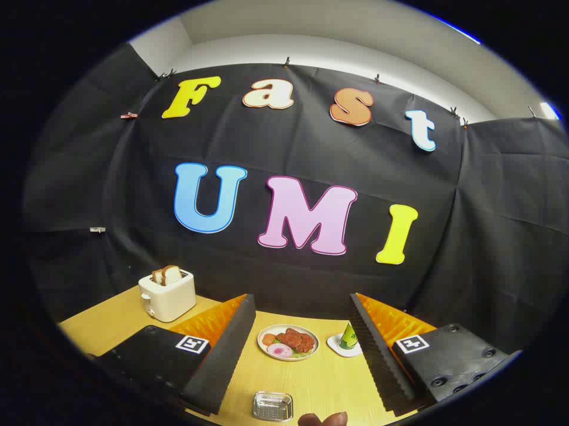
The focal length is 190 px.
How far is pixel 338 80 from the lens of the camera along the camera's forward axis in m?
0.665

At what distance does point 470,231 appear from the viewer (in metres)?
0.581

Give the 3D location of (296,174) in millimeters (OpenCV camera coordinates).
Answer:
(42, -161, 701)

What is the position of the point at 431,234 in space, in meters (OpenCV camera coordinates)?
(0.664, 0.107, 0.694)

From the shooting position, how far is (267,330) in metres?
0.549

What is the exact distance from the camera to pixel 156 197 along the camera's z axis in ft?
2.403

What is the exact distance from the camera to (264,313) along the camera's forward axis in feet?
2.294

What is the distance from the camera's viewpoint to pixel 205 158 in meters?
0.710

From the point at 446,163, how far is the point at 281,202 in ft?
2.670

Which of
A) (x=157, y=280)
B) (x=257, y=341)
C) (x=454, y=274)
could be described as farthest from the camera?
(x=454, y=274)

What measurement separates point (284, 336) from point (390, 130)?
3.282ft

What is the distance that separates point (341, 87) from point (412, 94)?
0.399 metres

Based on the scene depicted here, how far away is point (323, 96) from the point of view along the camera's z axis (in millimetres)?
673

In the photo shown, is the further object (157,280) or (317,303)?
(317,303)

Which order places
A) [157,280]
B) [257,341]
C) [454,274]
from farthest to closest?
[454,274], [157,280], [257,341]

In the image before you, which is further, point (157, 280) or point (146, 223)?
point (146, 223)

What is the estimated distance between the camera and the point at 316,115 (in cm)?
68.2

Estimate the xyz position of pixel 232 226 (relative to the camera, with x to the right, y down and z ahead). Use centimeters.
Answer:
(-20.2, 5.9, 72.5)

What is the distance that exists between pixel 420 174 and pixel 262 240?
29.11 inches

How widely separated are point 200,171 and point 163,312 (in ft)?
2.005

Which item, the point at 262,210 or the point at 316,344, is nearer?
the point at 316,344

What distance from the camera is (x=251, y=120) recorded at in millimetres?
693

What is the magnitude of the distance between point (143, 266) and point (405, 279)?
50.69 inches
